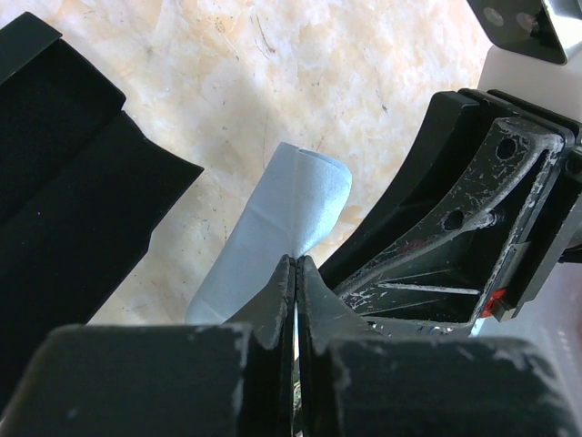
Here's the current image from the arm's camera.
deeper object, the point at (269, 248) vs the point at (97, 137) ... the point at (97, 137)
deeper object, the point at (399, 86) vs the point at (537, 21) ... the point at (399, 86)
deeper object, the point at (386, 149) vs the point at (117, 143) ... the point at (386, 149)
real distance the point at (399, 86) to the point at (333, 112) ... 3.6 inches
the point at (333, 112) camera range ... 11.3 inches
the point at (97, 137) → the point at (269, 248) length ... 4.4 inches
